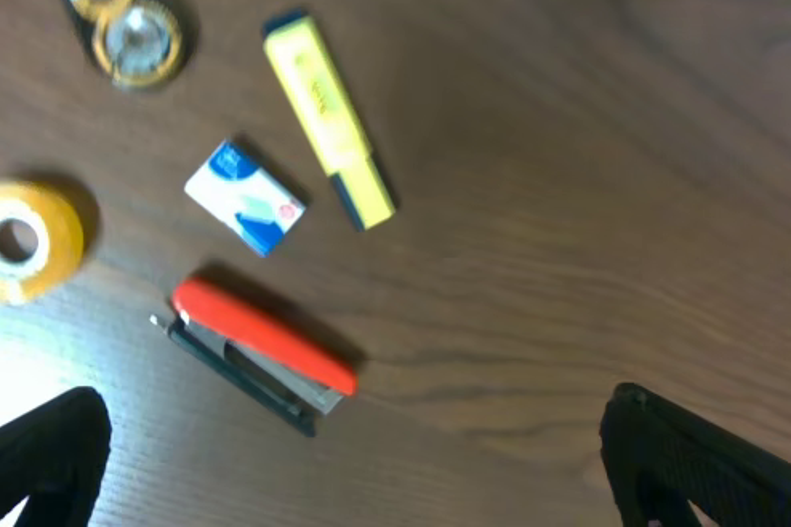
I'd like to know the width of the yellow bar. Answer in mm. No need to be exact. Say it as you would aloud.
Twenty-five millimetres.
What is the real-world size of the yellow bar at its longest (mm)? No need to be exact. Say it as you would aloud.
One hundred fourteen millimetres.
